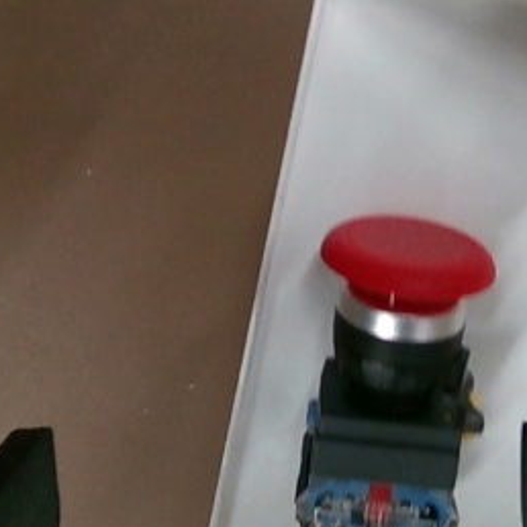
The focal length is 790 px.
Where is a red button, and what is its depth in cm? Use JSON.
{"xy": [407, 264], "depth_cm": 17.5}
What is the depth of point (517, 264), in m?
0.195
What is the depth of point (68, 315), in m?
0.362
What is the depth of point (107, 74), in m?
0.339
